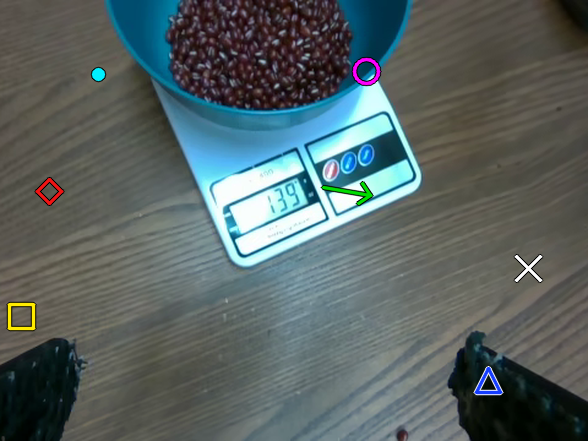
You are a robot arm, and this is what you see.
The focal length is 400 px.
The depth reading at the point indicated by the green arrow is 29.0 cm.
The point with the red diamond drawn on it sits 27.8 cm from the camera.
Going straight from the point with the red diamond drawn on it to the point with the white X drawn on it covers 36.2 cm.
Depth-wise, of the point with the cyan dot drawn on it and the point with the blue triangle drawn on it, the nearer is the point with the blue triangle drawn on it.
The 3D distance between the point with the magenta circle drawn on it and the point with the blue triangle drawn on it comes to 18.9 cm.
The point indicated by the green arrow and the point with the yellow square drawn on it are 25.8 cm apart.
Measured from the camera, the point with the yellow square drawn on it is 26.1 cm away.
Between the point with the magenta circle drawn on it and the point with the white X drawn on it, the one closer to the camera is the point with the magenta circle drawn on it.
